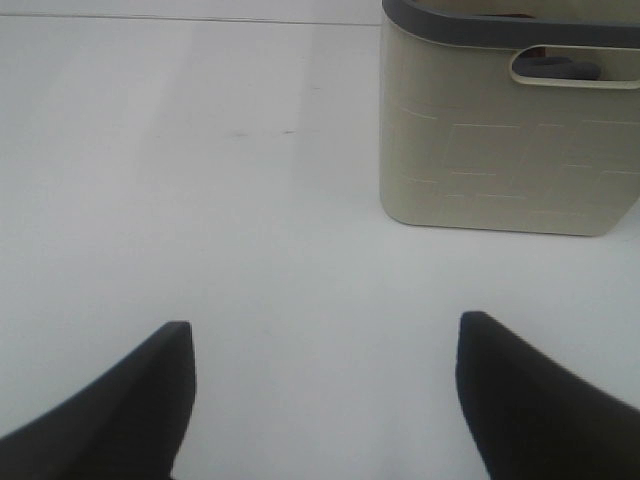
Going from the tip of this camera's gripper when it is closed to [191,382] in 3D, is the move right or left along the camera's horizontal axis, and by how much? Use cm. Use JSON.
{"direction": "left", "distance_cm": 3.0}

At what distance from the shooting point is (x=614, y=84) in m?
0.323

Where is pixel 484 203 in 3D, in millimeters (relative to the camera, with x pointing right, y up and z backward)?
(140, 17, -427)

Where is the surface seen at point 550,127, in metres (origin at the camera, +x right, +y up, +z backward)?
(0.162, 0.067, -0.354)

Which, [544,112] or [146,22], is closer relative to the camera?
[544,112]

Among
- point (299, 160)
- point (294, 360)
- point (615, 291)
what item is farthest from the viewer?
point (299, 160)

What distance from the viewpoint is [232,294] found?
0.417 meters

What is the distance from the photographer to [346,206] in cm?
48.1

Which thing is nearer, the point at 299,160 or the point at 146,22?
the point at 299,160

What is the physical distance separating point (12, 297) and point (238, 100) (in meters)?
0.311

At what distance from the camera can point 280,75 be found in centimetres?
62.2

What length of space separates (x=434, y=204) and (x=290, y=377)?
0.189 metres

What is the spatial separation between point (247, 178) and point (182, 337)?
0.406 m

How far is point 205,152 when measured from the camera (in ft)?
1.740

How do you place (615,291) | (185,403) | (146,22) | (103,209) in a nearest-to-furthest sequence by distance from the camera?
1. (185,403)
2. (615,291)
3. (103,209)
4. (146,22)

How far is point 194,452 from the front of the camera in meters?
0.338

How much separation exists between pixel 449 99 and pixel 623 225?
243 millimetres

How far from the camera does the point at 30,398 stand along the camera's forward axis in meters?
0.362

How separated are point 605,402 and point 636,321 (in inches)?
15.24

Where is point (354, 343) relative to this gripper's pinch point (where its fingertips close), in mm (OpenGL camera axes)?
(26, -63, -269)

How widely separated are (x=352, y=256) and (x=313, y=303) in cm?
5.9

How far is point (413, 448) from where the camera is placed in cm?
34.0

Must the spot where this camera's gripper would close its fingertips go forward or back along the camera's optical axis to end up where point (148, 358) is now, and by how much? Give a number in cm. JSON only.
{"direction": "back", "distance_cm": 2.4}

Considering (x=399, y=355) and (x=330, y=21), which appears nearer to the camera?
(x=399, y=355)

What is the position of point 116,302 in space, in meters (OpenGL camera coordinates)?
(-0.167, -0.065, -0.412)

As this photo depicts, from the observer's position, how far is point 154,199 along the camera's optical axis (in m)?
0.486

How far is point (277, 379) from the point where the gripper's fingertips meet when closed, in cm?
26.6
